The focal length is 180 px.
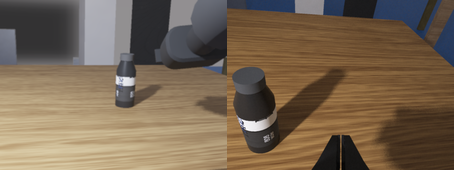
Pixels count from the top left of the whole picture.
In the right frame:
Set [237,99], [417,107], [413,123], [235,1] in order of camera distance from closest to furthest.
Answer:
1. [237,99]
2. [413,123]
3. [417,107]
4. [235,1]

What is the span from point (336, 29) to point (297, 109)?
1.191 ft

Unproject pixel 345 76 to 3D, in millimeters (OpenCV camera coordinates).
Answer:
(10, -19, 400)

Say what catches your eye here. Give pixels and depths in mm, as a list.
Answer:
- bottle [255, 109]: 192 mm

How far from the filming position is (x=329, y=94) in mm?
348

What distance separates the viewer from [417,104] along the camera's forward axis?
0.361 metres

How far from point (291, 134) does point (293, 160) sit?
4.1 cm

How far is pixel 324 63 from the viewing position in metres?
0.426

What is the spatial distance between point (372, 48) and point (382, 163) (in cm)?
34.4

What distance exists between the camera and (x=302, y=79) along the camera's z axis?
0.372m

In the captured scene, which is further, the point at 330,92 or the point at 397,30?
the point at 397,30

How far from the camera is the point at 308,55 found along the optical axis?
0.446 metres

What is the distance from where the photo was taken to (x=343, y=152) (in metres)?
0.127

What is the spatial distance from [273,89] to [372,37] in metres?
0.372

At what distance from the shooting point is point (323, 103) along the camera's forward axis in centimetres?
32.9

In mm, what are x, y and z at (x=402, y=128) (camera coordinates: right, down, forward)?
(107, 74, 309)

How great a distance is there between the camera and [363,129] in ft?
0.974

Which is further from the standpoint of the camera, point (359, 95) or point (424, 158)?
point (359, 95)
